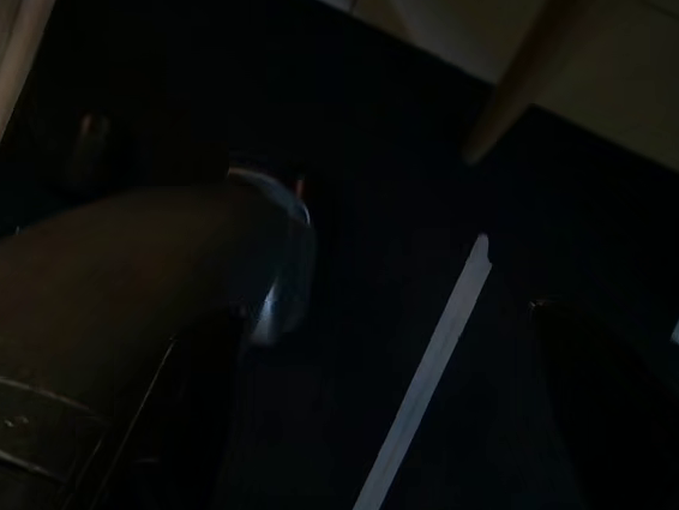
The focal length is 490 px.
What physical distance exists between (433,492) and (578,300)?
0.29 metres

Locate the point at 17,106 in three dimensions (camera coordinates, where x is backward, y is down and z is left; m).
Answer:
(-0.564, -0.174, 0.377)

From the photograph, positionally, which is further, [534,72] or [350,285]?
[350,285]

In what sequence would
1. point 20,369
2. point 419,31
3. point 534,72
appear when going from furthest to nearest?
point 419,31 > point 534,72 > point 20,369

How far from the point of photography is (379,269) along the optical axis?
1.894 feet

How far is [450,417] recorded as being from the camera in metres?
0.59

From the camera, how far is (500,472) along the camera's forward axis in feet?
1.97

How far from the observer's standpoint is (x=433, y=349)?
0.58 metres

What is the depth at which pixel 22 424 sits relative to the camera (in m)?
0.08

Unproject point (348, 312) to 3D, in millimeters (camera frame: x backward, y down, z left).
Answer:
(-583, 68, -11)

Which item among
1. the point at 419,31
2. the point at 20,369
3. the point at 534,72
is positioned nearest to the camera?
the point at 20,369

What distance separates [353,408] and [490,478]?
189 millimetres

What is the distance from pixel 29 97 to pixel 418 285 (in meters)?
0.51

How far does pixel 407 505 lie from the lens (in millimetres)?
605

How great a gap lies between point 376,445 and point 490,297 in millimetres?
227

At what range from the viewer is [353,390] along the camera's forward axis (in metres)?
0.59

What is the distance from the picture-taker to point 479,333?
1.907 feet

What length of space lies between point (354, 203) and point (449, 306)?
16.6 centimetres

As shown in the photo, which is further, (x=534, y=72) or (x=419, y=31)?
(x=419, y=31)

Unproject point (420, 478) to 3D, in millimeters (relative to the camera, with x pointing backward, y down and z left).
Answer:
(-601, 272, -99)

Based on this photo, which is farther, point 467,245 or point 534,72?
point 467,245

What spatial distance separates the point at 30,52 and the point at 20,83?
38mm

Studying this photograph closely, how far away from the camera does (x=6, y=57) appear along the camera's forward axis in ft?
1.83
